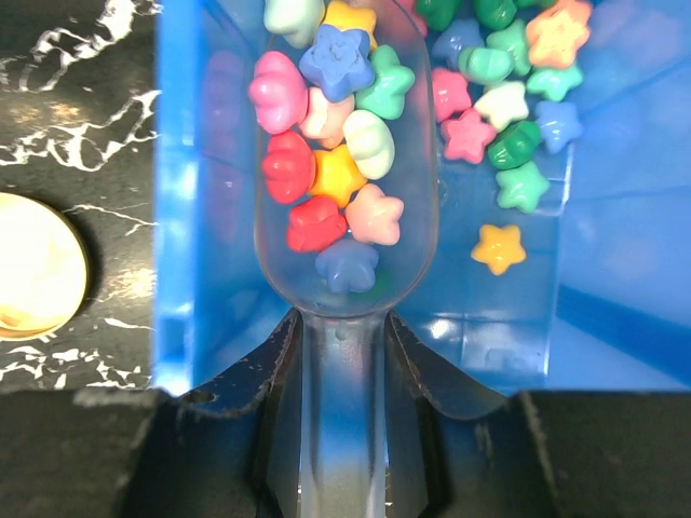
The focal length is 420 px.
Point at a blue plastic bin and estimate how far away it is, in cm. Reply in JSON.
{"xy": [591, 313], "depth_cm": 18.0}
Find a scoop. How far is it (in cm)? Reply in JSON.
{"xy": [343, 437], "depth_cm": 12.6}
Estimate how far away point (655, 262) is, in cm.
14.6
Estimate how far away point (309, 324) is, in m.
0.131
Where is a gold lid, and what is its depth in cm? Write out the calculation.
Position in the image: (44, 269)
Edges: (44, 205), (44, 335)
Apparent size = 335 - 205 = 130 px
Physical size ~ 7.7 cm
Depth = focal length * physical size / apparent size = 420 * 7.7 / 130 = 24.9 cm
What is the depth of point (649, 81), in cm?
15.0
